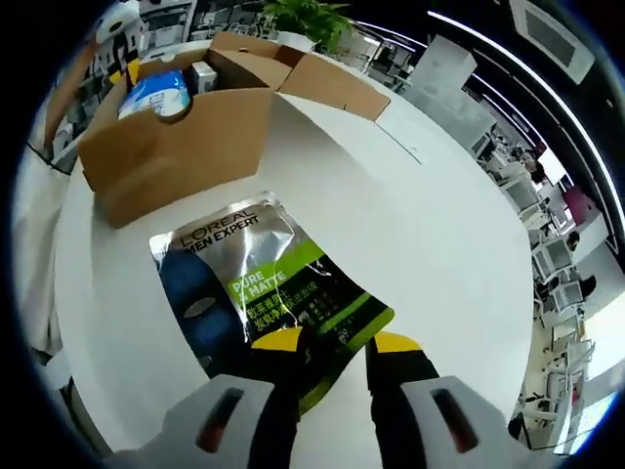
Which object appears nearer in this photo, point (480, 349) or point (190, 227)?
point (190, 227)

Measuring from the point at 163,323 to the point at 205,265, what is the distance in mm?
55

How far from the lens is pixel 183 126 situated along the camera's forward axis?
3.73 inches

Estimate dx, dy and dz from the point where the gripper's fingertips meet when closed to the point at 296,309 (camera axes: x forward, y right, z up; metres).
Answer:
(0.003, -0.034, 0.008)

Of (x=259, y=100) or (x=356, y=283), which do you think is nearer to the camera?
(x=259, y=100)

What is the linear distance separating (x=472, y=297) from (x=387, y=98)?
27.6 cm

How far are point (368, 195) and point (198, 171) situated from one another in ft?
0.600

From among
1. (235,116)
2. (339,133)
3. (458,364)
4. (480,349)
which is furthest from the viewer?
(339,133)

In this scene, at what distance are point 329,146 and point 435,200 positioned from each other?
0.189 meters

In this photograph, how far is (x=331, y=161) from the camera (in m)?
0.248

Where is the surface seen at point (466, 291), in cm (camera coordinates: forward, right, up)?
(21.8, 17.7, -7.0)

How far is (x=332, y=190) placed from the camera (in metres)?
0.218

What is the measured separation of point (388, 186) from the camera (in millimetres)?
266

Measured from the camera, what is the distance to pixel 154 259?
11.1 centimetres

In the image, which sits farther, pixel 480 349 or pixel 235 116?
pixel 480 349

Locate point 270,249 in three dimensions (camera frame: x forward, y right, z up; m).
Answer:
(0.147, -0.044, -0.009)

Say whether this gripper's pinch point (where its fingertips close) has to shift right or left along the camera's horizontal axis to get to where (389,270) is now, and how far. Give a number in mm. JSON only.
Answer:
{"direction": "right", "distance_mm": 45}

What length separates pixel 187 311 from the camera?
0.106m

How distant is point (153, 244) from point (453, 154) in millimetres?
757

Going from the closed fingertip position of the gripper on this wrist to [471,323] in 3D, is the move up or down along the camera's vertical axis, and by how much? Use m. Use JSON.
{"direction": "down", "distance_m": 0.051}

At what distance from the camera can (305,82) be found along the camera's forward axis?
125 millimetres

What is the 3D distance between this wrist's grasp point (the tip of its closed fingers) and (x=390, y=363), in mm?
56

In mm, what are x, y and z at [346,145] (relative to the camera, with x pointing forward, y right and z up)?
(287, 25, 140)

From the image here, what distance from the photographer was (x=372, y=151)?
30.7 centimetres

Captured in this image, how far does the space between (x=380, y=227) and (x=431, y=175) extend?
230 millimetres

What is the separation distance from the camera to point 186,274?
117 millimetres

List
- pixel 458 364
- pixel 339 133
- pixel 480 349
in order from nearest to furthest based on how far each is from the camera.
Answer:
pixel 458 364
pixel 480 349
pixel 339 133
